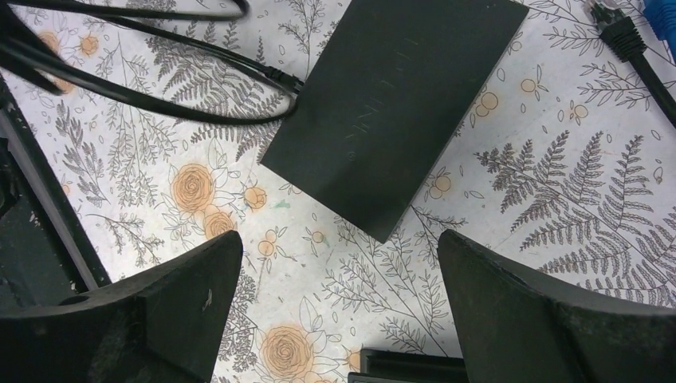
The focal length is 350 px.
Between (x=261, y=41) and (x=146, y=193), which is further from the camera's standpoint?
(x=146, y=193)

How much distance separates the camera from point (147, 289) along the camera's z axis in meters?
0.084

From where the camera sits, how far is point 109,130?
302mm

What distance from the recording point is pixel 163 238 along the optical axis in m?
0.283

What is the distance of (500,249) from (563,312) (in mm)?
160

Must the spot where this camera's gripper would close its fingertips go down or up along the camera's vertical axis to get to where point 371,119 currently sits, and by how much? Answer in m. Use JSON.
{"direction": "up", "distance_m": 0.066}

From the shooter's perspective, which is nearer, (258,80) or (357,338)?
(357,338)

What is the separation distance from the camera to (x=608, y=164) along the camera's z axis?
0.660 feet

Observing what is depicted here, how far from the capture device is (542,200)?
210 mm

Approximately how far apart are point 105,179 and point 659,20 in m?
0.410

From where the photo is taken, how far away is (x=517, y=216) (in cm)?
21.3

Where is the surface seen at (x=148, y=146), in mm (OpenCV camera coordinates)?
(-163, -42, 290)

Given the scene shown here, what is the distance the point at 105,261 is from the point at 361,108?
0.850 ft

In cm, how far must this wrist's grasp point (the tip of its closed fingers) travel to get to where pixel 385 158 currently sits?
7.9

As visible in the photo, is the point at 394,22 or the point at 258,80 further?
the point at 258,80

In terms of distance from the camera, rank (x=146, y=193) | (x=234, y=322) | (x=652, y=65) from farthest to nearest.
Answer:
1. (x=146, y=193)
2. (x=234, y=322)
3. (x=652, y=65)

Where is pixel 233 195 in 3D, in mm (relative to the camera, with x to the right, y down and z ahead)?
(-84, 0, 267)

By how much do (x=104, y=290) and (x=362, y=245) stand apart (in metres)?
0.171

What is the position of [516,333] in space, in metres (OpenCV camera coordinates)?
(0.043, 0.034, 0.084)

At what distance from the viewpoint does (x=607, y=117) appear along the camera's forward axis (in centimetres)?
20.2

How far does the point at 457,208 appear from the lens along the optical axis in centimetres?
22.3

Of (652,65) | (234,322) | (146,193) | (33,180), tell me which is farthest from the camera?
(33,180)

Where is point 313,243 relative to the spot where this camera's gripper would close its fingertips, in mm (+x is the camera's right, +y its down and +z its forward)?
(-19, 16, 99)

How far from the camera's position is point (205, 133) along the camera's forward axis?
27.6cm

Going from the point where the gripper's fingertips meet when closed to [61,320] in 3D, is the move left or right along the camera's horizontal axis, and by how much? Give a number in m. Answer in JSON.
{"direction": "left", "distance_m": 0.044}

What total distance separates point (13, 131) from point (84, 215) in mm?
121

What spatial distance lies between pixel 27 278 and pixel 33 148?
0.403 ft
